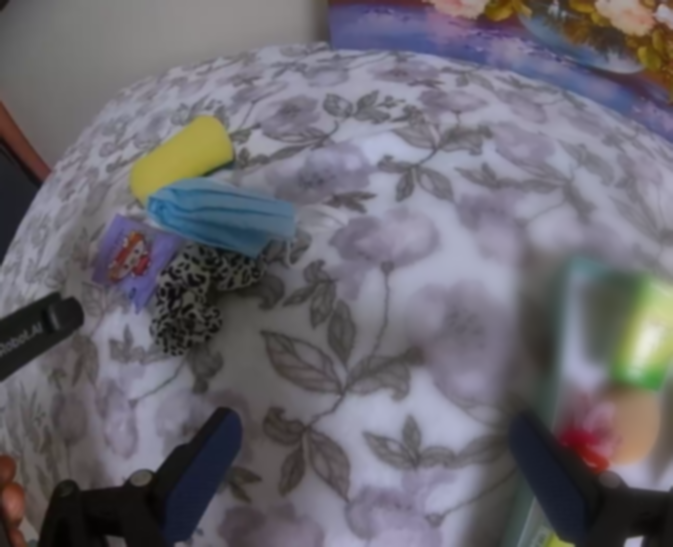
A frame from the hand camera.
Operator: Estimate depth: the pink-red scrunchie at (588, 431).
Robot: 10.8 cm, roughly.
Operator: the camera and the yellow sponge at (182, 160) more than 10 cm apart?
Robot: yes
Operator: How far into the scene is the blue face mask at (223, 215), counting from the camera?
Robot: Approximately 16.9 cm.
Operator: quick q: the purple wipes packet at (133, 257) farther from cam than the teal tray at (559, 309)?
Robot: yes
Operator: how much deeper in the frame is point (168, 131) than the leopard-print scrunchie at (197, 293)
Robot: Roughly 15.5 cm.
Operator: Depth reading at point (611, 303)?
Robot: The camera is 15.4 cm from point (611, 303).
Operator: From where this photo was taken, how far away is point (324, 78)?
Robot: Point (324, 78) sits about 31.5 cm away.
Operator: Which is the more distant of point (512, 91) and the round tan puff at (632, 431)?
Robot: That would be point (512, 91).
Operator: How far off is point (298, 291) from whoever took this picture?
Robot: Maybe 19.7 cm.
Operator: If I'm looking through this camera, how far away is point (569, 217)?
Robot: Maybe 19.1 cm.
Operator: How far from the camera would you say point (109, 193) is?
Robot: The camera is 29.8 cm from point (109, 193).
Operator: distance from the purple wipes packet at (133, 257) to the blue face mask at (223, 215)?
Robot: Best guess: 9.4 cm.
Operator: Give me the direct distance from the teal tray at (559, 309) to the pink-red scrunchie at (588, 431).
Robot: Roughly 7.0 cm in a straight line.
